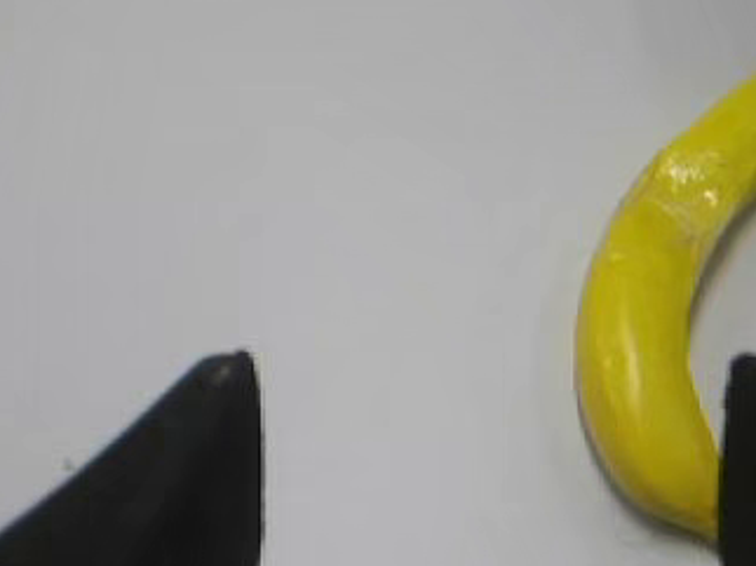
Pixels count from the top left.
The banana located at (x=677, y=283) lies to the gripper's right.
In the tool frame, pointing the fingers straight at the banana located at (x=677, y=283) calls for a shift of 62 mm right and 101 mm down.
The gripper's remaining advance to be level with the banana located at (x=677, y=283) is 227 mm.
